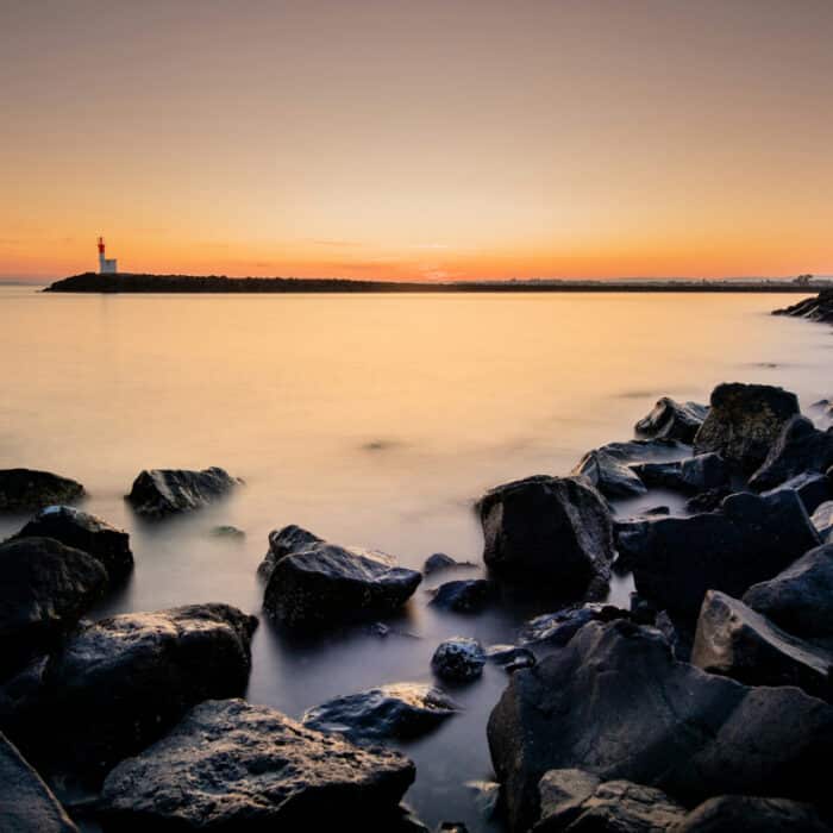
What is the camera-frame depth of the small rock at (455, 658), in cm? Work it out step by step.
Opposite edges: (430, 661), (486, 661)
Actual span across the view ~ 32.5 cm
Apparent span = 486 - 430 = 56 px
Focal length ~ 750 px
Depth = focal length * actual span / apparent span = 750 * 32.5 / 56 = 435.3 cm
